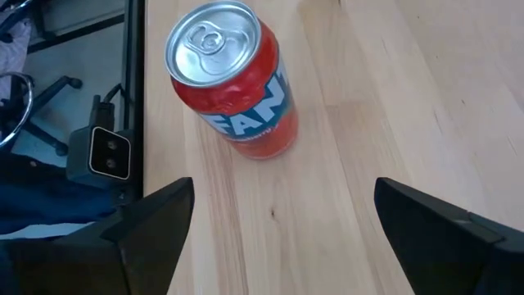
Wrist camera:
Aligning the TCP with the orange can at column 237, row 82 requires a shift to the left.
The remaining forward travel before the fingers are even with the orange can at column 237, row 82 is 4.0 cm.
The gripper's vertical error to the orange can at column 237, row 82, expressed in its own frame, is 3.9 cm up.
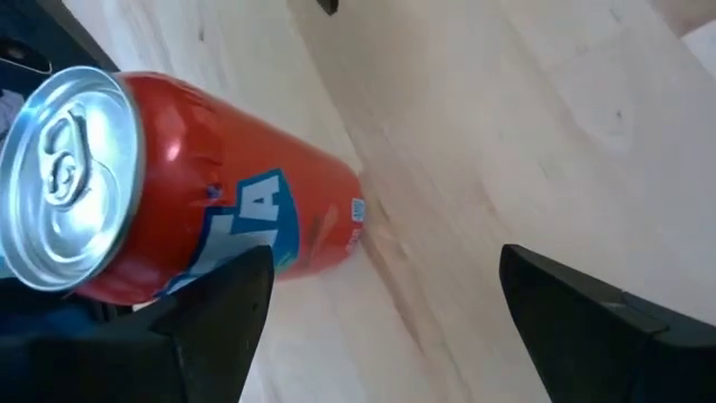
Aligning the TCP with the can at column 179, row 191 requires a shift to the left.
The gripper's vertical error to the can at column 179, row 191, expressed in its own frame, is 3.0 cm up.
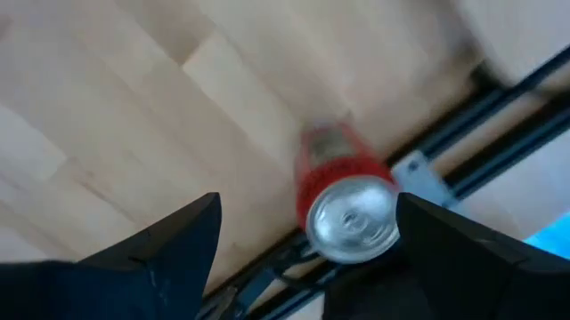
Aligning the TCP with the can at column 347, row 197 requires a shift to the right.
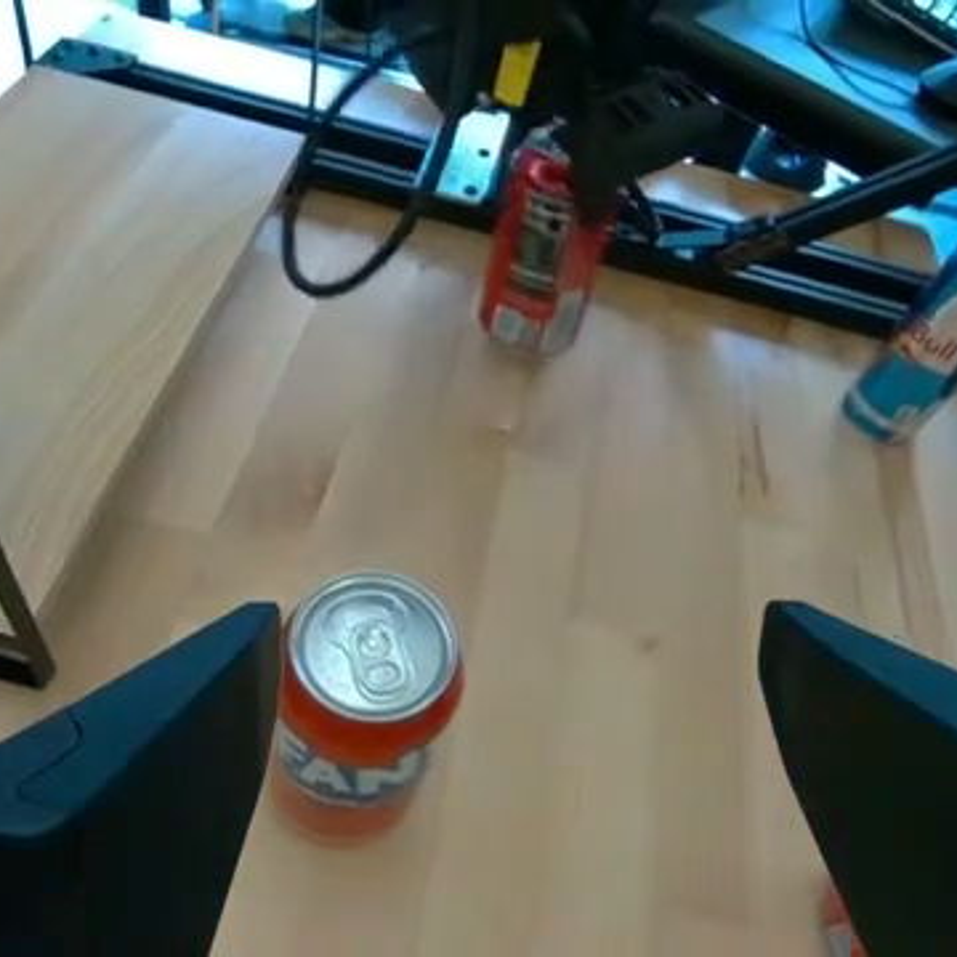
Aligning the TCP with the orange can at column 368, row 697 requires a shift to the left.
